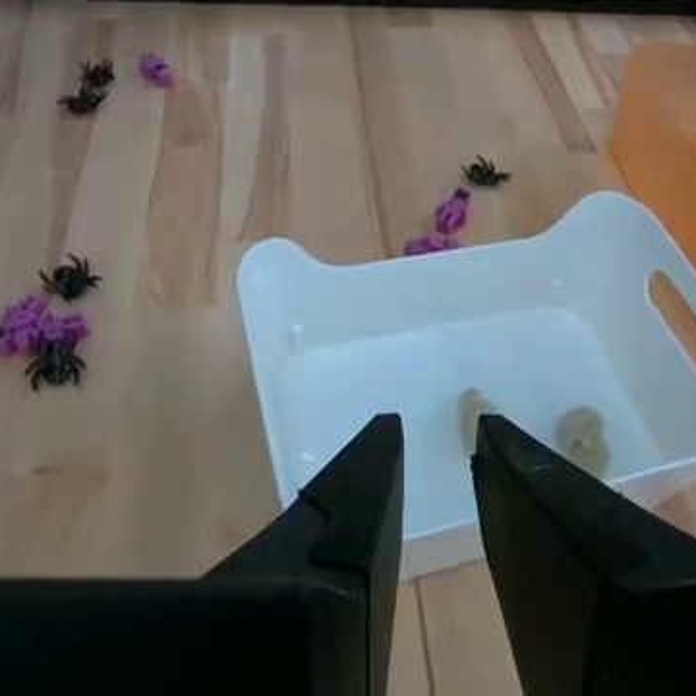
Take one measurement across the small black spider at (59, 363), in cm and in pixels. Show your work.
Actual size ≈ 2.6 cm
Edges: (29, 366), (83, 361)
Size in pixels = √((83 − 29)² + (366 − 361)²) = 54 px
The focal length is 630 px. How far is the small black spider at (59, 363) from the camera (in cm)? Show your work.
Distance = focal length × actual size / size in pixels = 630 × 2.6 / 54 = 30.3 cm
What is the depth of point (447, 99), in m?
0.474
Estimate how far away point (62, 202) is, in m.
0.378
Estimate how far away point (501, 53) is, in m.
0.522
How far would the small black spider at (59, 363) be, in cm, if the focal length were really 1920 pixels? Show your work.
Distance = focal length × actual size / size in pixels = 1920 × 2.6 / 54 = 92.4 cm
